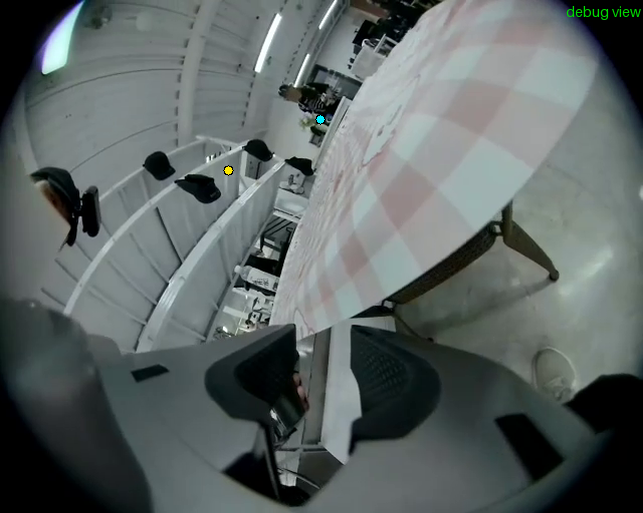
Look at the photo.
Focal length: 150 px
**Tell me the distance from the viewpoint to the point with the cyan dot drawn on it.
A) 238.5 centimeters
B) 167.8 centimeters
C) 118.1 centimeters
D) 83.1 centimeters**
C) 118.1 centimeters

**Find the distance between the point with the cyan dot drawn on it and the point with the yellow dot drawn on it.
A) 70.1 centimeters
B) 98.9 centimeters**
B) 98.9 centimeters

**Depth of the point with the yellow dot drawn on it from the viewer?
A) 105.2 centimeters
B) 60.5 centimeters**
A) 105.2 centimeters

